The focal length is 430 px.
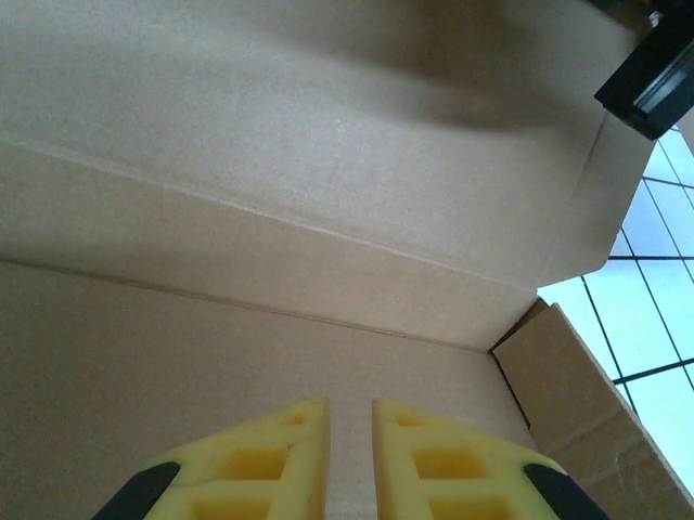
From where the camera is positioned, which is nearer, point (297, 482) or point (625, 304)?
point (297, 482)

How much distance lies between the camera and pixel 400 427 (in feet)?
0.249

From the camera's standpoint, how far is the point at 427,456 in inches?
2.80

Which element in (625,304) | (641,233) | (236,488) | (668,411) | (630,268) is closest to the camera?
(236,488)

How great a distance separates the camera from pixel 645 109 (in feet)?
0.397

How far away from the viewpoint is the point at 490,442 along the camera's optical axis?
70 mm

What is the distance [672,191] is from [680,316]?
0.197 metres

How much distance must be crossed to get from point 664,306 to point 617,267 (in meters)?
0.065

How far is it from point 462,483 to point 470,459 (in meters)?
0.012

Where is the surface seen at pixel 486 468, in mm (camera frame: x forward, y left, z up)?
(65, -22, -31)

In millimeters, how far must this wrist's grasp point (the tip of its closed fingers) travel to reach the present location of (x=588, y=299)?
311

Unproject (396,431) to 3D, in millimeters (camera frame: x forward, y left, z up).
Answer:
(74, -9, -29)

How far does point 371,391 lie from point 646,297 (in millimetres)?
318

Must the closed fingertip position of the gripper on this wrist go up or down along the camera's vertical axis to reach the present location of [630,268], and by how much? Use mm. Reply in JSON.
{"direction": "up", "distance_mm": 29}

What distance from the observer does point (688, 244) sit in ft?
1.563

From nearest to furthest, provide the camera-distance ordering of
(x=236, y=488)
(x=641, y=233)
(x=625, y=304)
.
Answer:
1. (x=236, y=488)
2. (x=625, y=304)
3. (x=641, y=233)

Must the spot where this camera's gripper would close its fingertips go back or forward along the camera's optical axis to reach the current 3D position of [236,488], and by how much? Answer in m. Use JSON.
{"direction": "back", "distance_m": 0.035}

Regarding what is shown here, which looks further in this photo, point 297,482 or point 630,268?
point 630,268

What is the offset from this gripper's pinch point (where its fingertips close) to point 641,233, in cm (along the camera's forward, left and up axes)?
(33.8, -30.0, 6.4)

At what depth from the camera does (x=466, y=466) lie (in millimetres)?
71

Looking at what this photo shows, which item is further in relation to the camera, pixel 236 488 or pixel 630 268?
pixel 630 268

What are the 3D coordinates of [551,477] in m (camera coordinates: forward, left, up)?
(0.061, -0.030, -0.031)

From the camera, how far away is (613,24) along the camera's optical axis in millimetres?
171

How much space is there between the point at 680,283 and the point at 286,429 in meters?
0.499

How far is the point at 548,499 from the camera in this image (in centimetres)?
5.6

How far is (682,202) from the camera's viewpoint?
51.8cm
